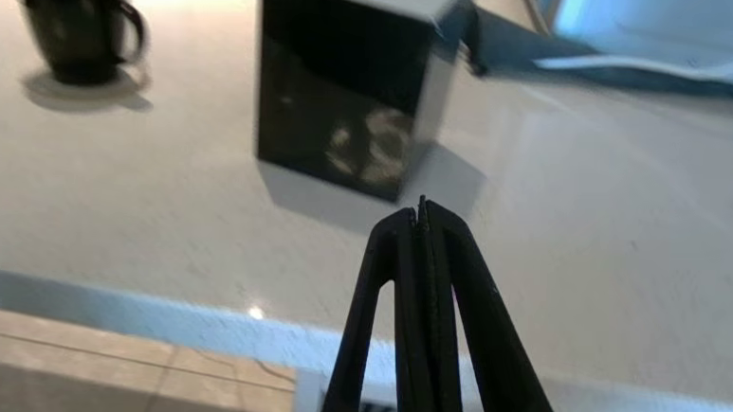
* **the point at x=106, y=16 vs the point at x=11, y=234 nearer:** point at x=11, y=234
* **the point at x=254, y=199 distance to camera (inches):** 17.8
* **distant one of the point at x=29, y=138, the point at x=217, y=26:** point at x=217, y=26
